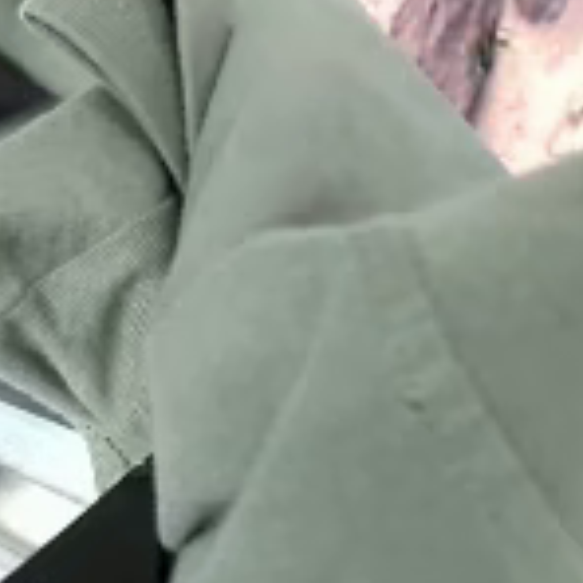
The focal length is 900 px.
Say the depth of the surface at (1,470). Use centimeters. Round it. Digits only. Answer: 53
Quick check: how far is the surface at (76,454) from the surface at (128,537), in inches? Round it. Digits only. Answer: 14
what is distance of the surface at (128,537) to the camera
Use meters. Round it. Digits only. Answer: 0.14
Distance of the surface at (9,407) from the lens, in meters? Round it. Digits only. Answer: 0.51
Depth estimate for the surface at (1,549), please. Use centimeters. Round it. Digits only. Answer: 54
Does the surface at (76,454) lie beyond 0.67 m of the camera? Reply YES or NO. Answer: NO
